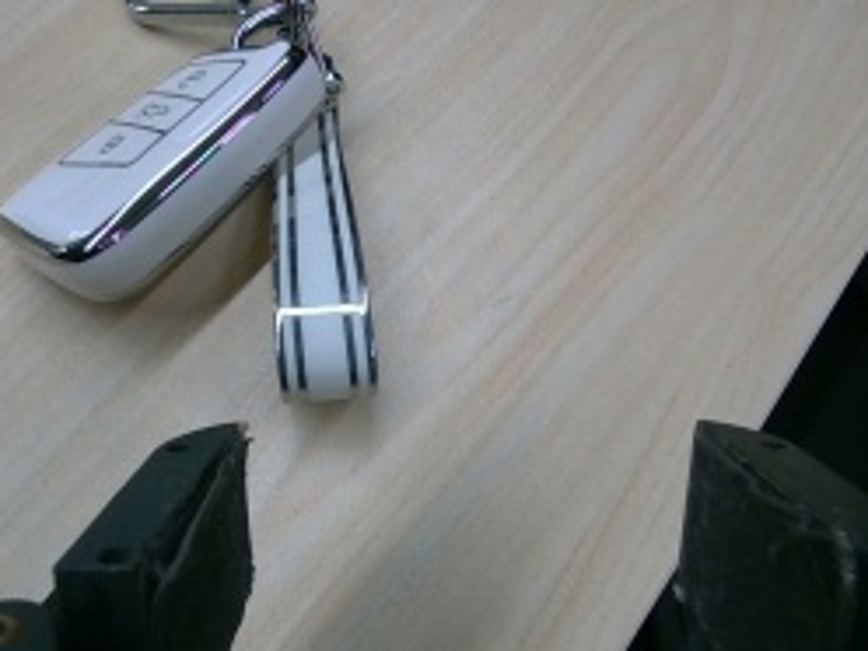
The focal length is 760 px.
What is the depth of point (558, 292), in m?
0.164
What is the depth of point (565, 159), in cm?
17.7
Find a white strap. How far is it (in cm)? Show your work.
Pixel: (323, 264)
Opposite edges: (274, 260), (358, 250)
Apparent span = sqrt((358 - 274)^2 + (260 - 250)^2) = 85 px
Physical span: about 1.6 cm
Distance = focal length * physical span / apparent span = 760 * 1.6 / 85 = 14.3 cm
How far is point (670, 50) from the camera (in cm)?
19.1
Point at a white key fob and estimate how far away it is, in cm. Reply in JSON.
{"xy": [145, 159], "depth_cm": 14.2}
